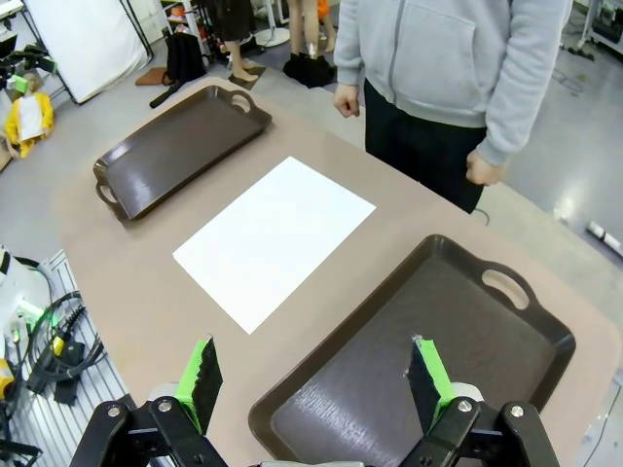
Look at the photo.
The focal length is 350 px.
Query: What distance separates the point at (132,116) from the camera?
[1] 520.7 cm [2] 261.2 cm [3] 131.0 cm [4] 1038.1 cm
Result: [2]
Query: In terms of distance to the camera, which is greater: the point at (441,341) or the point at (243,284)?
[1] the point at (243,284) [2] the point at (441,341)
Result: [1]
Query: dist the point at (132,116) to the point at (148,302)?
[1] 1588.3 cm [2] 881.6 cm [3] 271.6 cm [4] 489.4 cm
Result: [3]
